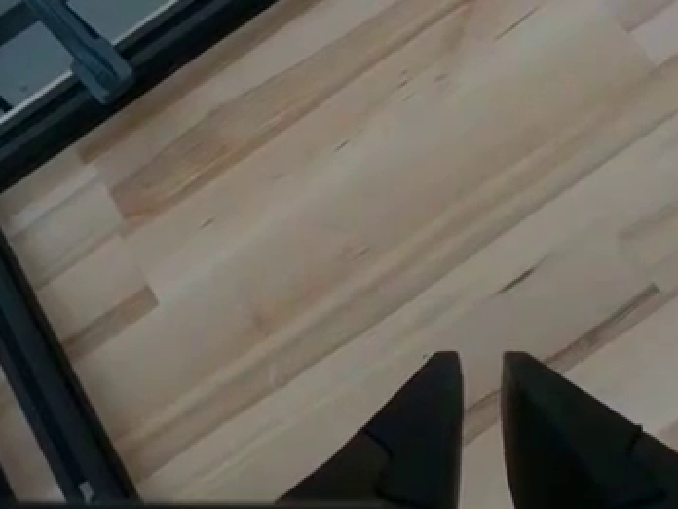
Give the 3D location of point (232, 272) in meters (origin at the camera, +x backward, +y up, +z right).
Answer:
(-0.329, -0.009, -0.052)

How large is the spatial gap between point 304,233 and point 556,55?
0.514 ft

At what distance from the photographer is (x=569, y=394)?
83 mm

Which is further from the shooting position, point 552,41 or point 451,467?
point 552,41

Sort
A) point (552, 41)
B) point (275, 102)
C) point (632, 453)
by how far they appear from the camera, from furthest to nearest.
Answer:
point (275, 102) > point (552, 41) > point (632, 453)

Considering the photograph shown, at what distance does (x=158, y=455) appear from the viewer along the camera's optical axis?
31.4 cm

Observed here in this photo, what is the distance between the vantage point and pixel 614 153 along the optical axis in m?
0.294

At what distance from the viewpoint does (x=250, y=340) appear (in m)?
0.317

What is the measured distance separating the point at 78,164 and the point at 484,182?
22.0cm

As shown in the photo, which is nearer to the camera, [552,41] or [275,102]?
[552,41]

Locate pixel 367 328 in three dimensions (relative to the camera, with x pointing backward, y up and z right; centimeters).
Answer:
(-30.4, -3.6, 1.4)

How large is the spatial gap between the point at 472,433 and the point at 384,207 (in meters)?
0.117

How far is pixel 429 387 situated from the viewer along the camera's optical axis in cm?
8.8

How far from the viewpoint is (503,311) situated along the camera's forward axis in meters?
0.289

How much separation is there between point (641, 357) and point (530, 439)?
0.218 m

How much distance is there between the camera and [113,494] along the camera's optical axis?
0.300 metres

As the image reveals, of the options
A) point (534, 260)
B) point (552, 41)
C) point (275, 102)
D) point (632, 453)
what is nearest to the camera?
point (632, 453)

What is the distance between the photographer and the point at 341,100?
1.107ft

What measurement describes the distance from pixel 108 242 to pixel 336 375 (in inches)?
5.63

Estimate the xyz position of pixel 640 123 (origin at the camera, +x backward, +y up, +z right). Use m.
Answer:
(-0.294, 0.064, 0.147)

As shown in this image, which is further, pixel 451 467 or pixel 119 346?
pixel 119 346

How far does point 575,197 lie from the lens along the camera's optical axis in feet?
0.963

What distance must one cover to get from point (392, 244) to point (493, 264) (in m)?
0.051
